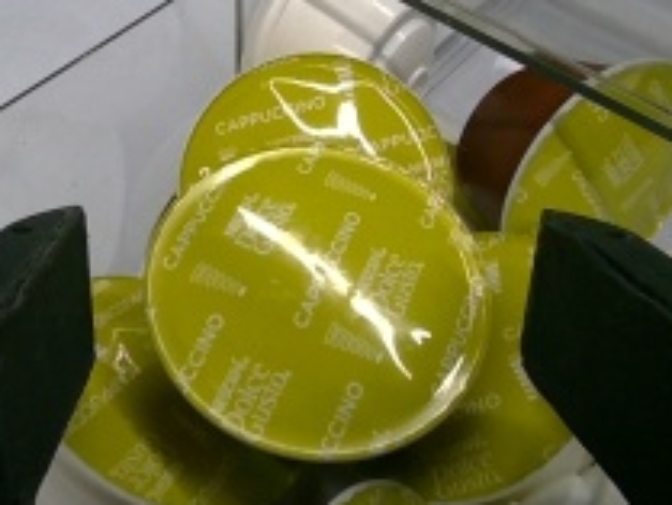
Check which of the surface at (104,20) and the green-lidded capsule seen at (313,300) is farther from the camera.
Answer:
the surface at (104,20)
